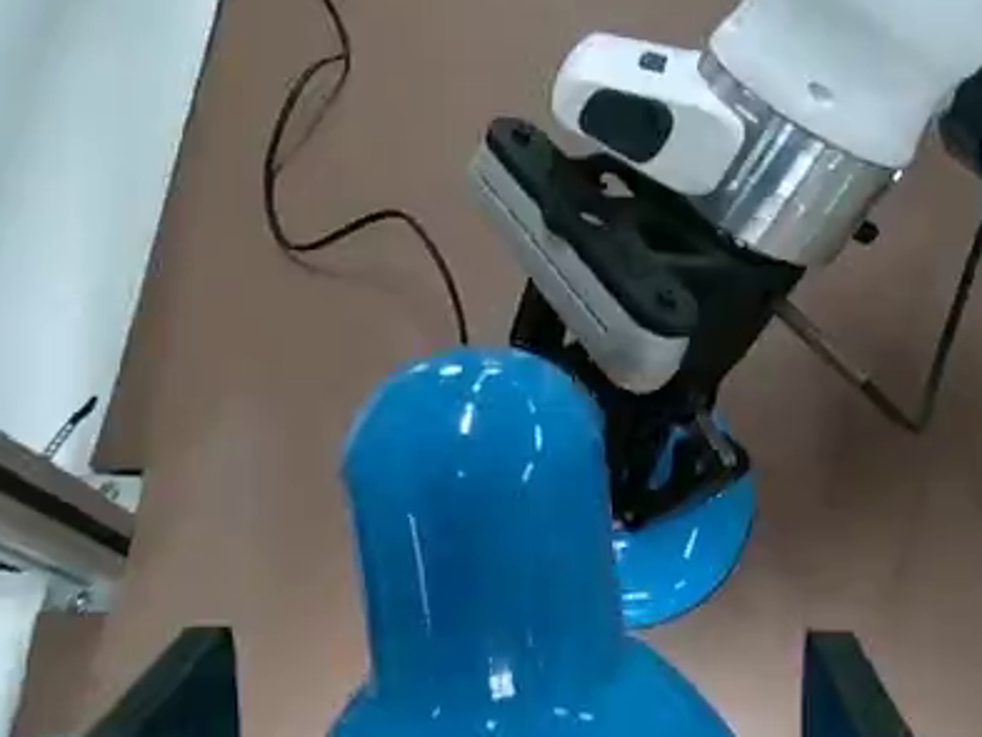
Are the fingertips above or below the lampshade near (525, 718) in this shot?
Above

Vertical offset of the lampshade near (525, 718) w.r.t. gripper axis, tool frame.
Down: 0.6 cm

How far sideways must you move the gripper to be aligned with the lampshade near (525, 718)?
Right: 0.1 cm

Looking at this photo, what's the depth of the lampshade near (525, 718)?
14.4 cm

